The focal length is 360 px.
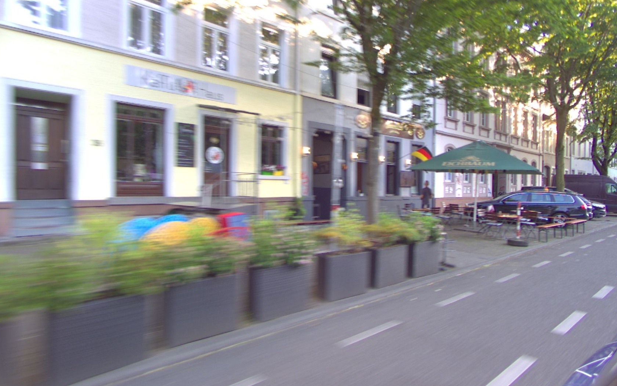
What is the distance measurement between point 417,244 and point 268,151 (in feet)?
30.3

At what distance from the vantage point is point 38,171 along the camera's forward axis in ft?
28.9

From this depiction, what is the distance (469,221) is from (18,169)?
51.5 feet

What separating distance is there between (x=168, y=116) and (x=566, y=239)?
42.1ft

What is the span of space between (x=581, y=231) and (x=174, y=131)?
14.6m

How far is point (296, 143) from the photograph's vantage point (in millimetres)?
13092

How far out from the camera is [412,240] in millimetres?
6520

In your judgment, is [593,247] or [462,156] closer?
[593,247]

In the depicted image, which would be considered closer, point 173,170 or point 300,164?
point 173,170

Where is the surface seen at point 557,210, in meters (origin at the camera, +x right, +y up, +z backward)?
(10.45, -0.71, -15.74)

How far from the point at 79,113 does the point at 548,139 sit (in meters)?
36.4

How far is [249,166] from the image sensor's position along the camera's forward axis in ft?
38.9

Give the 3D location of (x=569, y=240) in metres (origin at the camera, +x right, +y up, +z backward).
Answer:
(8.06, -1.41, -11.56)

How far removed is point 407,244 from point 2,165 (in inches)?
334

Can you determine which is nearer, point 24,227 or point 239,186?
point 24,227

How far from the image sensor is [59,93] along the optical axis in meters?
8.44

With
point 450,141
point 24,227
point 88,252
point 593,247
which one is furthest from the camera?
point 450,141

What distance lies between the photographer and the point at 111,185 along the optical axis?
355 inches

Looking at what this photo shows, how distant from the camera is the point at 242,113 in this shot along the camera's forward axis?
11591 mm

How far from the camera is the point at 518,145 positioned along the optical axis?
90.5 feet

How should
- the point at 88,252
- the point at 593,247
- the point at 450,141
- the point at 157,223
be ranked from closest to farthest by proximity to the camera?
the point at 157,223, the point at 88,252, the point at 593,247, the point at 450,141

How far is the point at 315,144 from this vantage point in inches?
646

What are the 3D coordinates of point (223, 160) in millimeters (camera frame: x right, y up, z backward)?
(-2311, 845, -9780)
